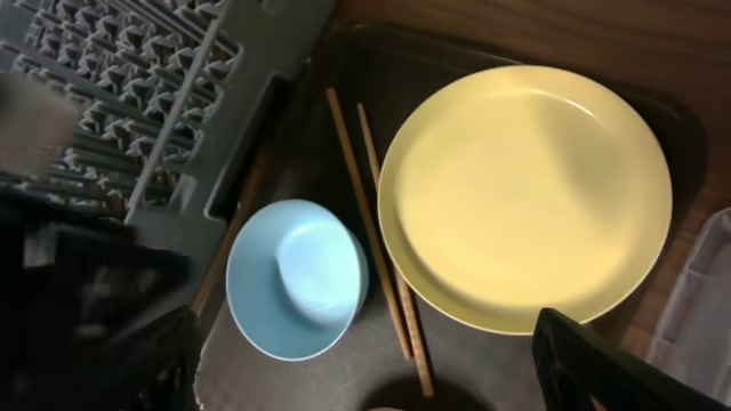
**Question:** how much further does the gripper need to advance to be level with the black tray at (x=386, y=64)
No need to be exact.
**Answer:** The forward offset of the black tray at (x=386, y=64) from the gripper's fingertips along the gripper's axis is 28 cm.

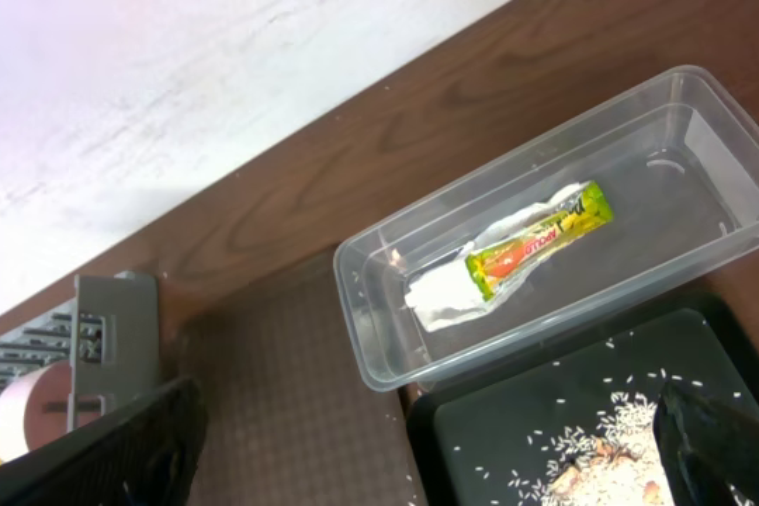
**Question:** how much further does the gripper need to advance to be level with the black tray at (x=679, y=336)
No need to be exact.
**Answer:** The forward offset of the black tray at (x=679, y=336) from the gripper's fingertips along the gripper's axis is 23 cm.

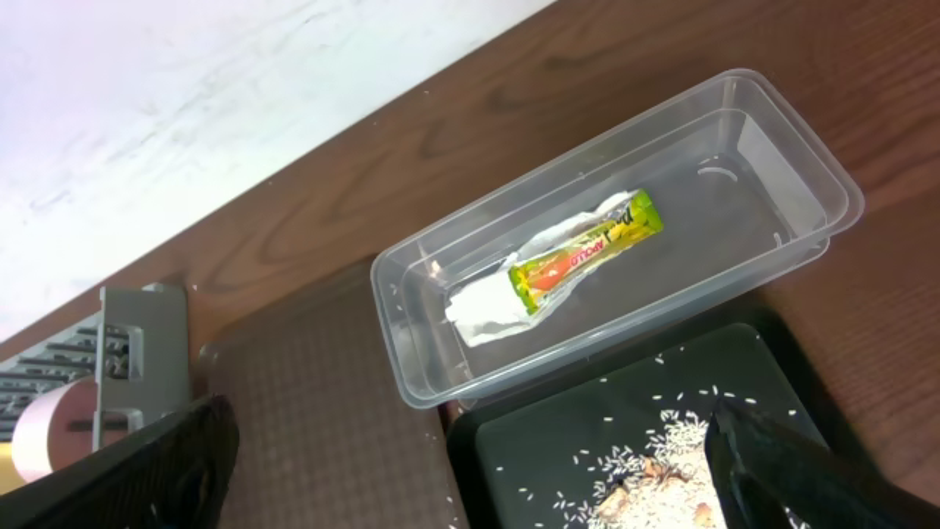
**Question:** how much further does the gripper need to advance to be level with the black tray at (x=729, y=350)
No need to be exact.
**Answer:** The forward offset of the black tray at (x=729, y=350) from the gripper's fingertips along the gripper's axis is 23 cm.

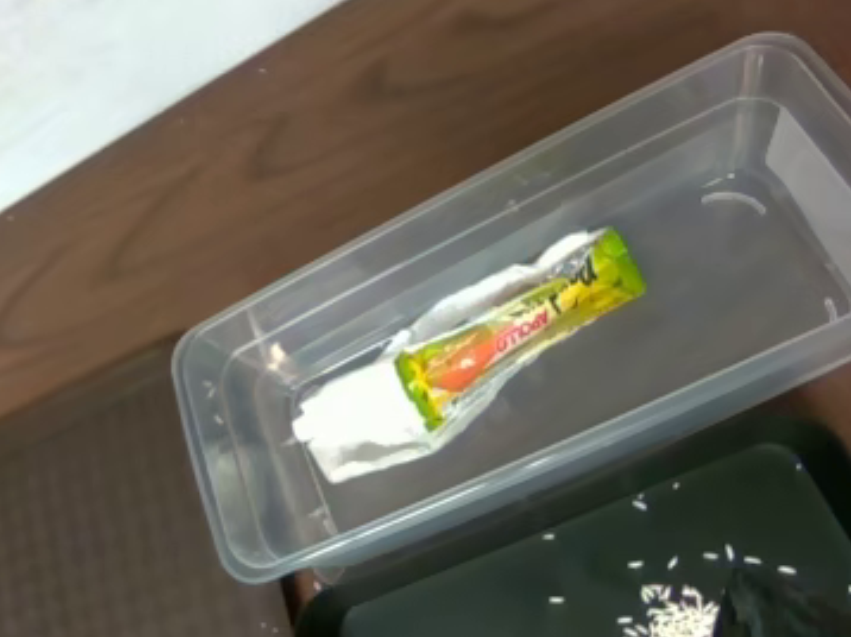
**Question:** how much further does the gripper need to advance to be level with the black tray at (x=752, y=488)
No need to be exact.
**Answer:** The forward offset of the black tray at (x=752, y=488) from the gripper's fingertips along the gripper's axis is 23 cm.

